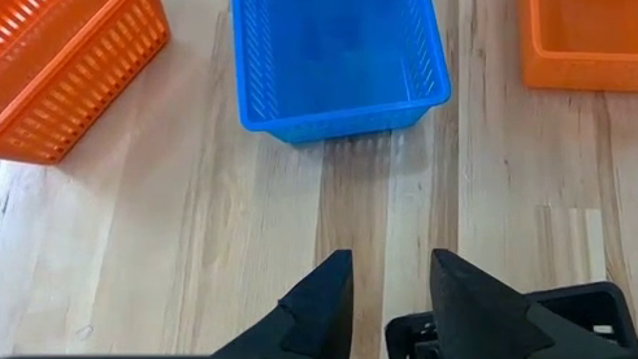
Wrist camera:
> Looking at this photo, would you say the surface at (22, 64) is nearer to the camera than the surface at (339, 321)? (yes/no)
No.
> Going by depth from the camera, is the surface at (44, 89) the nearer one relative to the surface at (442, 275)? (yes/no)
No.
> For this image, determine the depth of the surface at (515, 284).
24.1 cm.
